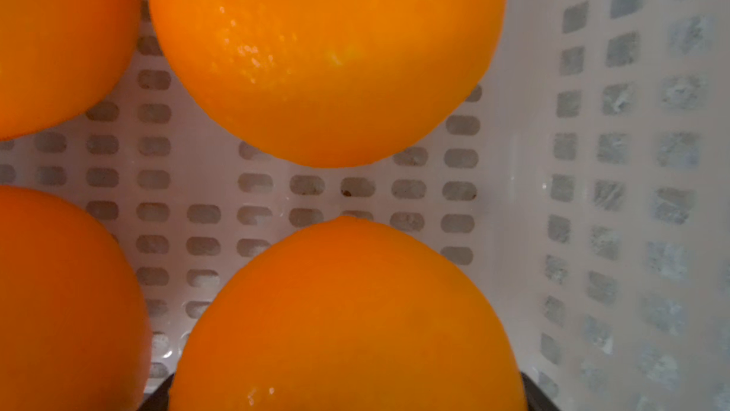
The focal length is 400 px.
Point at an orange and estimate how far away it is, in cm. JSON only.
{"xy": [347, 374], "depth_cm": 6.5}
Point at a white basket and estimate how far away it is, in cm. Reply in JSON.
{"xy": [671, 184], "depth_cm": 8.1}
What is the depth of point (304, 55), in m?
0.067
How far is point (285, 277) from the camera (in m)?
0.076
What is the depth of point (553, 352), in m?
0.109
